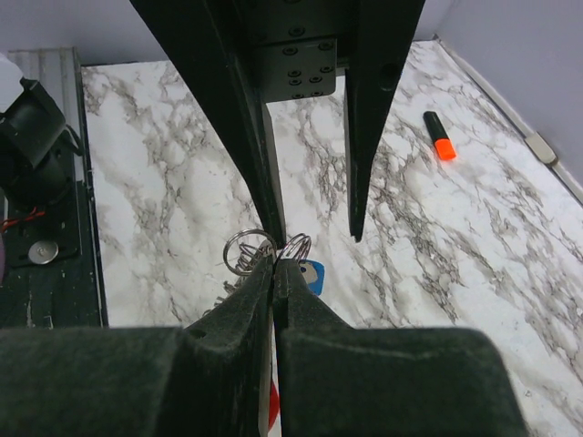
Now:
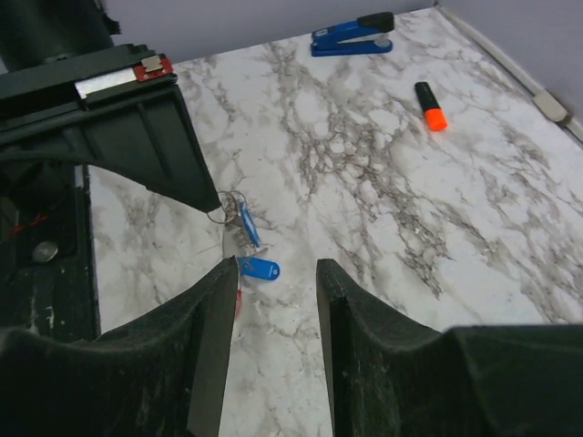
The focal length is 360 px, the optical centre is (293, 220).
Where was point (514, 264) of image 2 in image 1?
[518, 294]
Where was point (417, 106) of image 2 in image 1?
[426, 134]
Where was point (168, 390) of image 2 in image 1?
on the gripper
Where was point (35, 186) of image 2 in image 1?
[37, 177]
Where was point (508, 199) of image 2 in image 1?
[510, 232]
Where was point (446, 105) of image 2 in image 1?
[452, 136]
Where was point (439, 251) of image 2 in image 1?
[453, 278]
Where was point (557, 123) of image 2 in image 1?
[547, 165]
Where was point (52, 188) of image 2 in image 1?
[54, 181]
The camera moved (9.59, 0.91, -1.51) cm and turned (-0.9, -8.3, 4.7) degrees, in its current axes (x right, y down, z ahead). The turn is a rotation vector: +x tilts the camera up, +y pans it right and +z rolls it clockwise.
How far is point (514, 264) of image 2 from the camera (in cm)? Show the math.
In image 1: (518, 294)
Lens distortion: small
With the camera's turn undone = (518, 294) rotated by (0.9, 8.3, -4.7) degrees = (603, 273)
Disparity in x = 603 - 514 = 89 px
Pixels from centre = 603 - 293 = 310 px
Depth = (focal length * move right - pixels from centre * move ahead) / disparity = (360 * 9.59 - 310 * (-1.51)) / 89 = (3452.4 - (-468.1)) / 89 = 3920.5 / 89 = 44.1 cm
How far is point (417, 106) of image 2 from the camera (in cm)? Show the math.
In image 1: (426, 134)
Lens distortion: small
With the camera's turn undone = (426, 134) rotated by (0.9, 8.3, -4.7) degrees = (481, 108)
Disparity in x = 481 - 417 = 64 px
Pixels from centre = 481 - 293 = 188 px
Depth = (focal length * move right - pixels from centre * move ahead) / disparity = (360 * 9.59 - 188 * (-1.51)) / 64 = (3452.4 - (-283.88)) / 64 = 3736.28 / 64 = 58.4 cm
